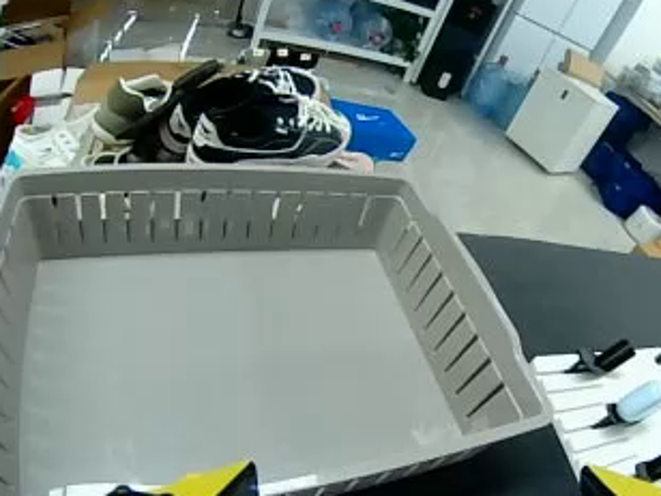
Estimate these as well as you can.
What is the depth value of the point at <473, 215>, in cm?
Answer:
203.5 centimetres
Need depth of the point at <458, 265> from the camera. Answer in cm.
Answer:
32.7 centimetres
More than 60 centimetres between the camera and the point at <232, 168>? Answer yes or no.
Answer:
no
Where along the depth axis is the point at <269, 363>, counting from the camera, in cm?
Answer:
31.3 centimetres
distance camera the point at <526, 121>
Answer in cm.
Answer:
270.6 centimetres
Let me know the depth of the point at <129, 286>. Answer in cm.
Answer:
33.0 centimetres
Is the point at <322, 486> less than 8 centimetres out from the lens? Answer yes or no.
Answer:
no
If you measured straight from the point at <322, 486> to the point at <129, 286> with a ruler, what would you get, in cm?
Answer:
22.6 centimetres
